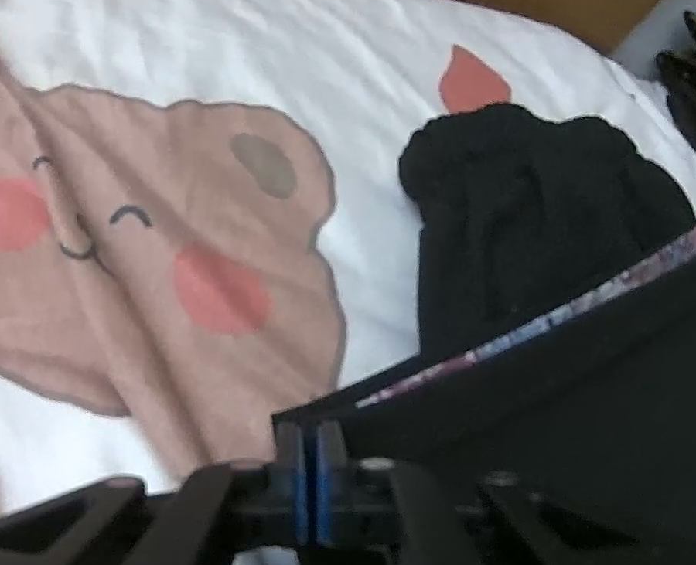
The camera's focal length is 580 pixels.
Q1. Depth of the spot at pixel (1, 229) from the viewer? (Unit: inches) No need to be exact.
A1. Estimated at 6 in.

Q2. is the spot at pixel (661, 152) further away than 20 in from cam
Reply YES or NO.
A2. NO

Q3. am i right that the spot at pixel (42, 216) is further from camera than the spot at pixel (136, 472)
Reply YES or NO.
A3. YES

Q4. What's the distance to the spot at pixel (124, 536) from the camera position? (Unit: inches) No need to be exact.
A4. Maybe 3 in.

